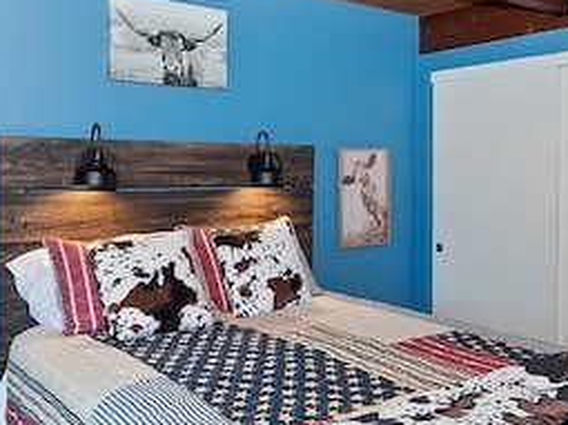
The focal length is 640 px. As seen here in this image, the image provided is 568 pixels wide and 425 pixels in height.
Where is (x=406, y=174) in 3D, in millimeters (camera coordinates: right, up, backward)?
(849, 267, -4299)

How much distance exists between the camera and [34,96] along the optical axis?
2942mm

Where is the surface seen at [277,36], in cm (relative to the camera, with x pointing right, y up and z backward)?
(-3, 101, -361)

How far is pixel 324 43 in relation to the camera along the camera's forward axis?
3798 mm

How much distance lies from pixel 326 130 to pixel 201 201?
940 millimetres

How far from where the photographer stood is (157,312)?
267cm

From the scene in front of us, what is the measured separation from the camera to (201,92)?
339cm

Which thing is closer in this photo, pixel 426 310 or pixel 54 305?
pixel 54 305

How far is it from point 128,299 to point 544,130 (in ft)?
7.79

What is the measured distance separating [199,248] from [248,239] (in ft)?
0.79

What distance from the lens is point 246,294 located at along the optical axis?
2976mm

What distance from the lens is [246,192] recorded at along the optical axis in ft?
11.6

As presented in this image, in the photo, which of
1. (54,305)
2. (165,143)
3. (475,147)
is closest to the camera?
(54,305)

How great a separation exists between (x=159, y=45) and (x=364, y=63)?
137 cm

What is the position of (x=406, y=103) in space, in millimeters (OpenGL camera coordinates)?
(844, 750, -4250)

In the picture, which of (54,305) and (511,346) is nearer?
(511,346)

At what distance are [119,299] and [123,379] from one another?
63cm

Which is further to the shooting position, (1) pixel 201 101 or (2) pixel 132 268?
(1) pixel 201 101

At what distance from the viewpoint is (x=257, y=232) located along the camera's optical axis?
3.20 meters

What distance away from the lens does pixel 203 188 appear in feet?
11.1

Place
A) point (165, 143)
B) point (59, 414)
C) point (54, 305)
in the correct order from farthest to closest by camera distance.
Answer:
point (165, 143) > point (54, 305) > point (59, 414)

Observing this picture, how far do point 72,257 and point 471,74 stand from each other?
2.54 meters

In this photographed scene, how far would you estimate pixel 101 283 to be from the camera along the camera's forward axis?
2714 millimetres
